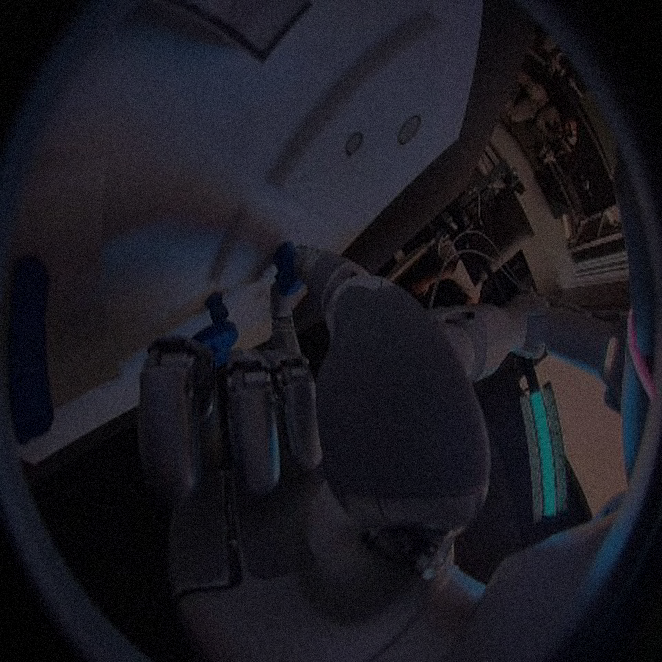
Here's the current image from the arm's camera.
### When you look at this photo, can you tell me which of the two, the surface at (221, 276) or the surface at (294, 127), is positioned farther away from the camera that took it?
the surface at (221, 276)

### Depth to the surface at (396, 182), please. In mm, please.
155 millimeters

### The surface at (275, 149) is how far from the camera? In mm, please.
67 millimeters

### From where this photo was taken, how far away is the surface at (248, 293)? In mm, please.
159 millimeters

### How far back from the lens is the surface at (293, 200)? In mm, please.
101 millimeters

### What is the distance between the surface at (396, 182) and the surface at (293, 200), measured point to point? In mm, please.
118 millimeters

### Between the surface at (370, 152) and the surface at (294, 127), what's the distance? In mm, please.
56 millimeters

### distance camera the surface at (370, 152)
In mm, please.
96 millimeters

